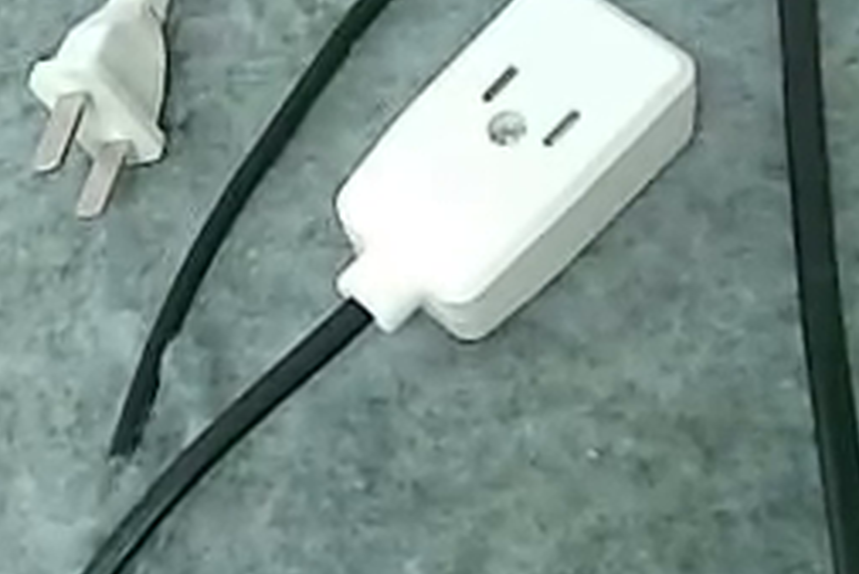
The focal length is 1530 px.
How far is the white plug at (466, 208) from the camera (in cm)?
22.3
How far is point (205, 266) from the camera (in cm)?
25.4
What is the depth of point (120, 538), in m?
0.233
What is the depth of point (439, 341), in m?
0.238
